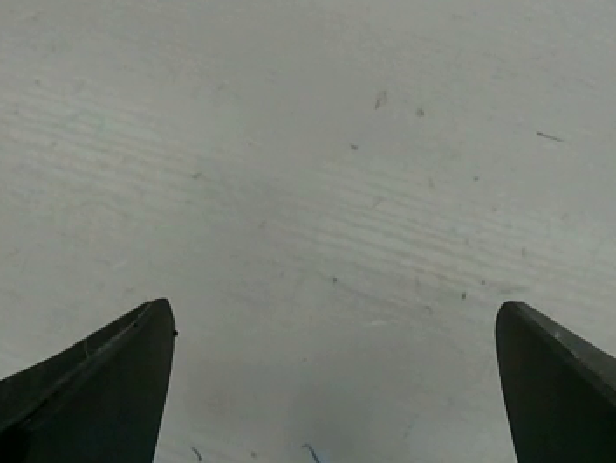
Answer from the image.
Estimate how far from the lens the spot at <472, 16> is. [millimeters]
approx. 254 millimeters

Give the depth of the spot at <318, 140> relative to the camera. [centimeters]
approx. 25.0 centimeters

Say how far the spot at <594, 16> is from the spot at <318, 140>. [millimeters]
approx. 114 millimeters

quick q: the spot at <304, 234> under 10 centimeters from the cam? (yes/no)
no

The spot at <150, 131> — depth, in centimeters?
approx. 25.4 centimeters

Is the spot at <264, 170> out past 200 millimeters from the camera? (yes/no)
yes

